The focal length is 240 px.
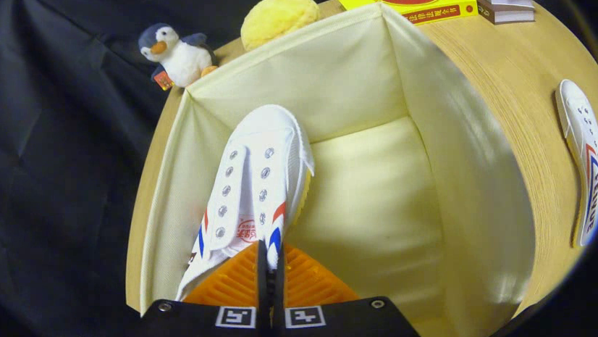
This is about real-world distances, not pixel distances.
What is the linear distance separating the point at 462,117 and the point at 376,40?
3.83 inches

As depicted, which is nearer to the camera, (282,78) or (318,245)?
(282,78)

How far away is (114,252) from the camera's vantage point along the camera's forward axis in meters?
0.640

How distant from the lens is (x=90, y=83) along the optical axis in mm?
576

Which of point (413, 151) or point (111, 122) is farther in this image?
point (111, 122)

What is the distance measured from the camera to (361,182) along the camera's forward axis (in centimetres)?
24.3

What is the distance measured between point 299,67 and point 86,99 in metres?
0.923

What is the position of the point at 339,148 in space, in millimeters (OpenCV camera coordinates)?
(46, -25, 268)

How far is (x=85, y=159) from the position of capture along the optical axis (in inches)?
23.56

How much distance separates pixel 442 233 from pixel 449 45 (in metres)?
0.312

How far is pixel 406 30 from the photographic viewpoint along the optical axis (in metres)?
0.110

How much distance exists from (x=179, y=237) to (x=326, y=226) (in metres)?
0.142

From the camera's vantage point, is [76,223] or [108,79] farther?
[108,79]

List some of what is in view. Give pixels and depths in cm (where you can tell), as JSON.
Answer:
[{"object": "table", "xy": [508, 66]}, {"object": "open cream box", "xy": [472, 116], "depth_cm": 8.1}, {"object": "white shoe", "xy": [255, 181], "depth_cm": 15.8}]

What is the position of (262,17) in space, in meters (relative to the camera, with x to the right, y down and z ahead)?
(-0.054, -0.291, 0.323)

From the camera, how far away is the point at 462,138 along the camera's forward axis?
0.330 feet

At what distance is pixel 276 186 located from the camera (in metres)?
0.146

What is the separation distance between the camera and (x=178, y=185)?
173 mm
